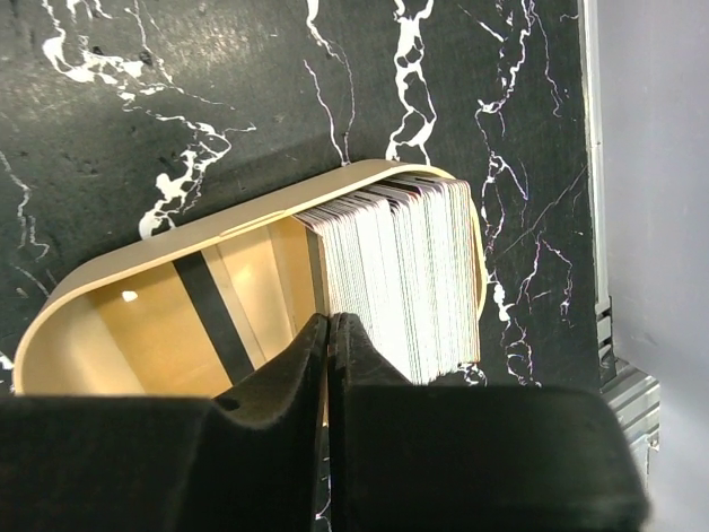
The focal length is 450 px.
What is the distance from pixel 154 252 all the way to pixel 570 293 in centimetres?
27.0

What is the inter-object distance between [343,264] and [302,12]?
110mm

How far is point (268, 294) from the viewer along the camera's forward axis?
211 mm

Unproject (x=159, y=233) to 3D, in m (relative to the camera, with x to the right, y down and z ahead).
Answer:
(-0.083, -0.014, 0.189)

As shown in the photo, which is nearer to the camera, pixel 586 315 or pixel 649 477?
pixel 649 477

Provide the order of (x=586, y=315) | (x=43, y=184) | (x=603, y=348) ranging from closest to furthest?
1. (x=43, y=184)
2. (x=586, y=315)
3. (x=603, y=348)

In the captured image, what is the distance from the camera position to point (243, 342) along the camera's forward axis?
0.214 meters

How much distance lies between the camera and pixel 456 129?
232 mm

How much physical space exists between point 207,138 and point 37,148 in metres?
0.061

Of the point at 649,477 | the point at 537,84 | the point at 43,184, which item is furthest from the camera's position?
the point at 537,84

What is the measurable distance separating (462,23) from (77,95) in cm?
17.3

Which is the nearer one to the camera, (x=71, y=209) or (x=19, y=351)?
(x=19, y=351)

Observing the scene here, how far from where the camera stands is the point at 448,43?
8.51 inches

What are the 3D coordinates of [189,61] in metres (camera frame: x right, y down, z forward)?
(-0.065, -0.080, 0.174)

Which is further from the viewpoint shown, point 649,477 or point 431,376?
point 431,376

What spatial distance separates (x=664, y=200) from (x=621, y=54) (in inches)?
3.93

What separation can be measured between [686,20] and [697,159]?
7.9 cm

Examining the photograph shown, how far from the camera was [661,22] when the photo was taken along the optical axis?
24.9 centimetres

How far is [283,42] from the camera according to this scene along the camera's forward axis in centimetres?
18.6

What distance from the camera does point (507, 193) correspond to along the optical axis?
259 millimetres

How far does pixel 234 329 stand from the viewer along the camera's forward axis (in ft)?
0.688

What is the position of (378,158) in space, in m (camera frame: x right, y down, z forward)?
(0.012, -0.053, 0.219)

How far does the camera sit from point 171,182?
0.185m
